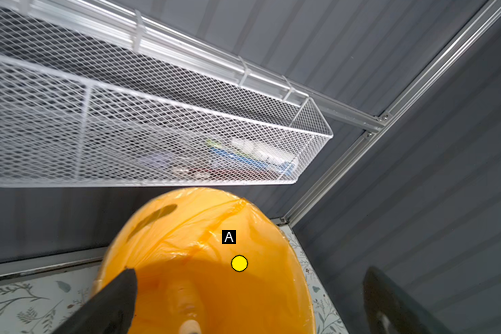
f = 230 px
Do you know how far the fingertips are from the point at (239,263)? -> Looks like 350 millimetres.
